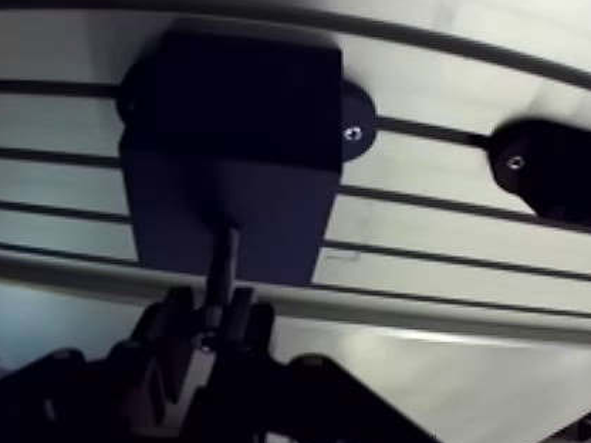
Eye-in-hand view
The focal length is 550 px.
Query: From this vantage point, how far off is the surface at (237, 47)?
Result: Approximately 21.0 centimeters
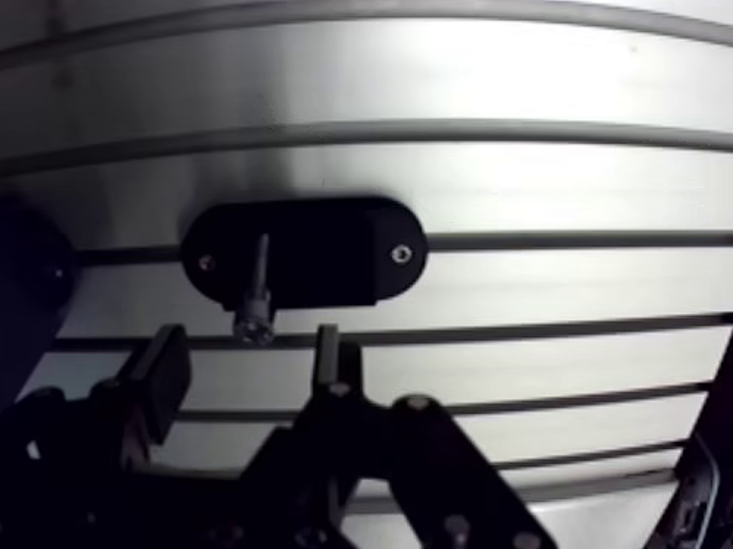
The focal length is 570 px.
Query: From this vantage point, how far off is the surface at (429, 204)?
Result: Approximately 23.2 centimeters
